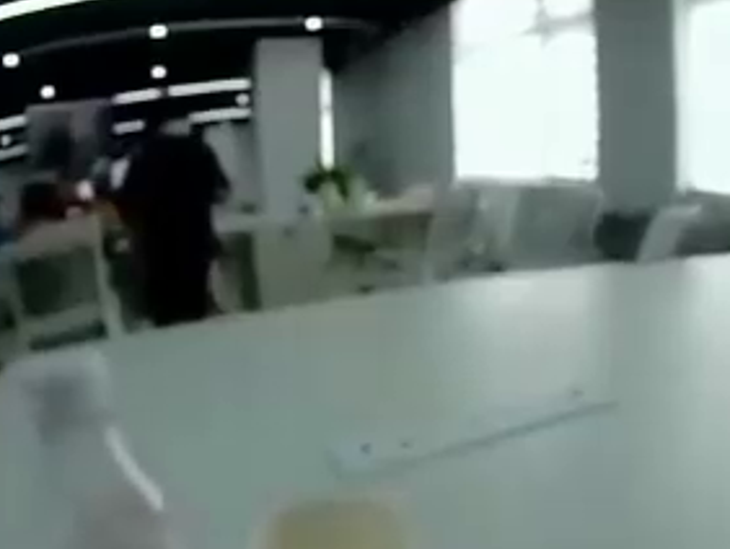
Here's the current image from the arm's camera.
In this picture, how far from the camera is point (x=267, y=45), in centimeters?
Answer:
~546.9cm
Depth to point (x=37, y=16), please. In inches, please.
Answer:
~153.3in
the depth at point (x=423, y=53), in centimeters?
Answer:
~495.0cm
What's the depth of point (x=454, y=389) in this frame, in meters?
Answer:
~0.568m
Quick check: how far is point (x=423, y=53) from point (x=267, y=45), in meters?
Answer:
~1.679m
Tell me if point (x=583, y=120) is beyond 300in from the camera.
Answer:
no
